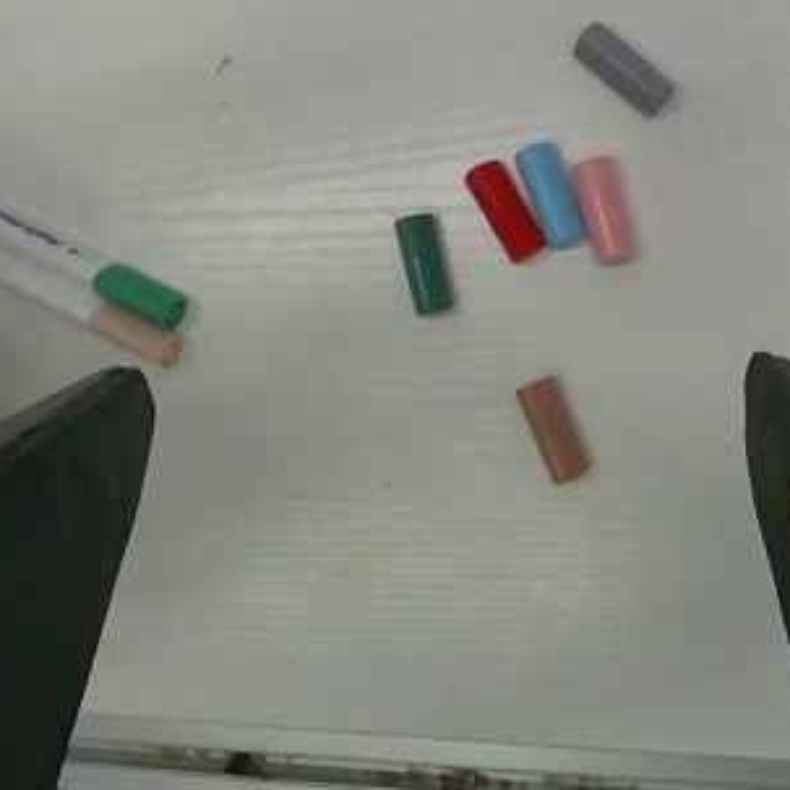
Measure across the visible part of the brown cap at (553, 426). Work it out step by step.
True size: about 3.1 cm
Edges: (536, 382), (576, 482)
Size in pixels = sqrt((576 - 536)^2 + (482 - 382)^2) = 108 px
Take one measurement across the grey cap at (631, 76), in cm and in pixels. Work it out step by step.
True size: about 3.4 cm
Edges: (579, 32), (667, 106)
Size in pixels = sqrt((667 - 579)^2 + (106 - 32)^2) = 115 px
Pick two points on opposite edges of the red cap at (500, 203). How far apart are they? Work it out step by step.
True size: about 3.1 cm
Edges: (479, 165), (531, 256)
Size in pixels = sqrt((531 - 479)^2 + (256 - 165)^2) = 105 px
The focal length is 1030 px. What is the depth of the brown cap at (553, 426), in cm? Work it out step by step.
Distance from the camera = focal length * true size / size in pixels = 1030 * 3.1 / 108 = 29.6 cm
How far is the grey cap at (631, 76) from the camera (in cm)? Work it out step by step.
Distance from the camera = focal length * true size / size in pixels = 1030 * 3.4 / 115 = 30.5 cm
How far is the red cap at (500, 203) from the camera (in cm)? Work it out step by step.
Distance from the camera = focal length * true size / size in pixels = 1030 * 3.1 / 105 = 30.4 cm
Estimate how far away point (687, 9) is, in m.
0.303
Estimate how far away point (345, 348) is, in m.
0.328
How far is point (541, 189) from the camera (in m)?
0.303
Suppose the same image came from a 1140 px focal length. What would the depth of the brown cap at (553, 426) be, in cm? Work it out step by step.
Distance from the camera = focal length * true size / size in pixels = 1140 * 3.1 / 108 = 32.7 cm
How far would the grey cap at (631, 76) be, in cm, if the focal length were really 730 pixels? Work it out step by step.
Distance from the camera = focal length * true size / size in pixels = 730 * 3.4 / 115 = 21.6 cm
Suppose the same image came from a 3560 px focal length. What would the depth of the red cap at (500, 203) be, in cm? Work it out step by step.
Distance from the camera = focal length * true size / size in pixels = 3560 * 3.1 / 105 = 105.1 cm
